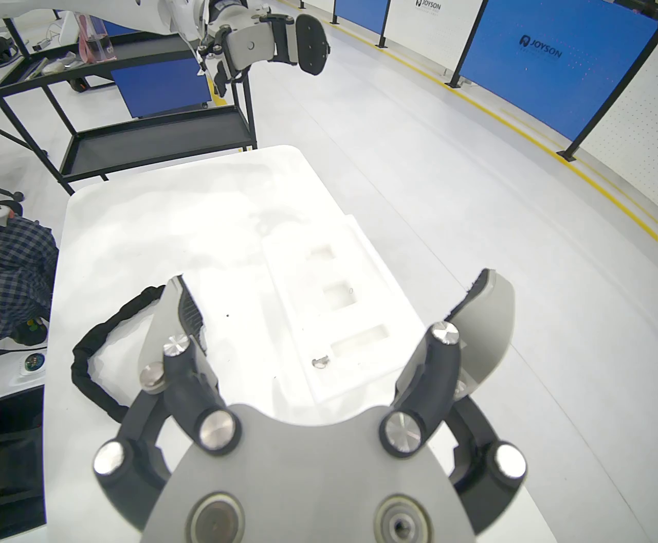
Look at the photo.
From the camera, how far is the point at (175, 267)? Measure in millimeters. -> 471 millimeters
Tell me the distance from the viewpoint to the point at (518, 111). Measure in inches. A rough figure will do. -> 91 inches
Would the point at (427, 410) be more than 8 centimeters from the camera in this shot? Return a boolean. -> false
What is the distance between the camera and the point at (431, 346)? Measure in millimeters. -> 75 millimeters
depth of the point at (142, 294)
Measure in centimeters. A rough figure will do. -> 41 centimeters
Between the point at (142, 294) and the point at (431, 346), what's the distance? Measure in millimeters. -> 475 millimeters
